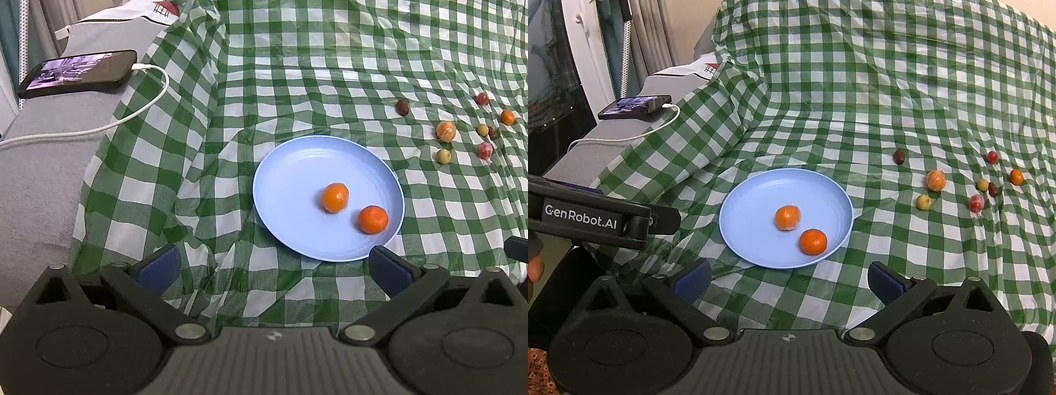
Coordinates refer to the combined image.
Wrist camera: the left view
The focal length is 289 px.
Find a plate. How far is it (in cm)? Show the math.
Location: (285, 191)
Edges: (269, 152), (386, 243)
Span in pixels = sqrt((386 - 269)^2 + (243 - 152)^2) = 148 px
Physical span: about 19.6 cm
Distance = focal length * physical span / span in pixels = 289 * 19.6 / 148 = 38.3 cm
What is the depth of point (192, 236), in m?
0.31
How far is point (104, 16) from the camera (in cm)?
36.5
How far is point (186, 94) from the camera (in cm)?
40.6
